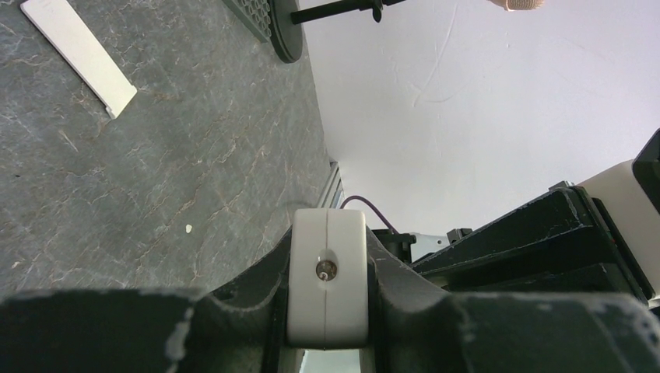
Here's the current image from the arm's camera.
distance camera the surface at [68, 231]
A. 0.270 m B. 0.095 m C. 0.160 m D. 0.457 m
C.
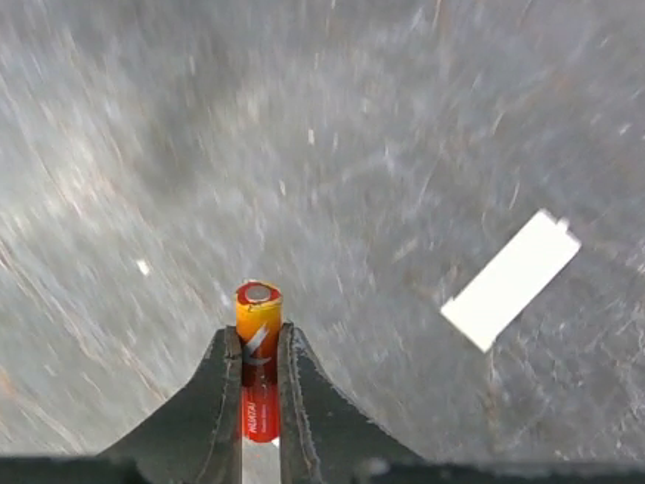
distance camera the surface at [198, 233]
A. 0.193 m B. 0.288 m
B.
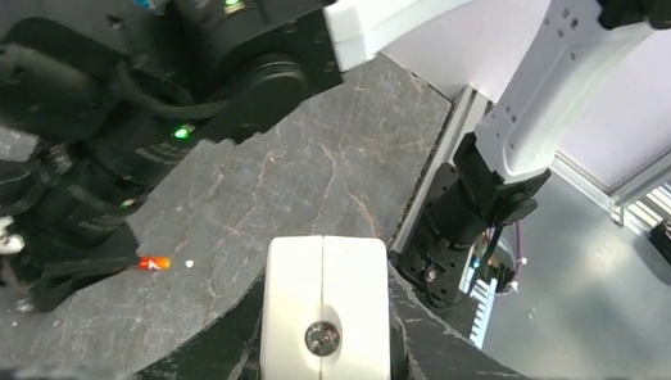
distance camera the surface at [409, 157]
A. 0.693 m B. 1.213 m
A.
